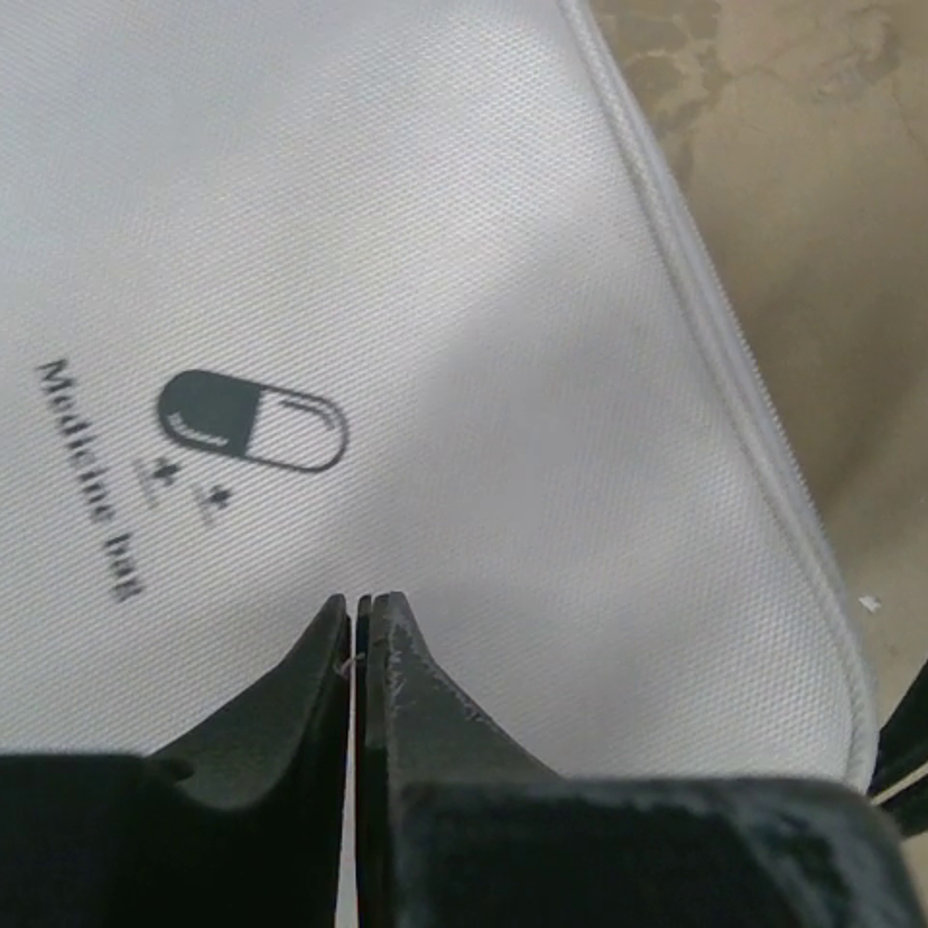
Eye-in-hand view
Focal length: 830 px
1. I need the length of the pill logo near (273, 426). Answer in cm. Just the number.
3.6
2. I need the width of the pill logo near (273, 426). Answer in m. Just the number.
0.015
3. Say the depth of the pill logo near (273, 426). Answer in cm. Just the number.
15.8
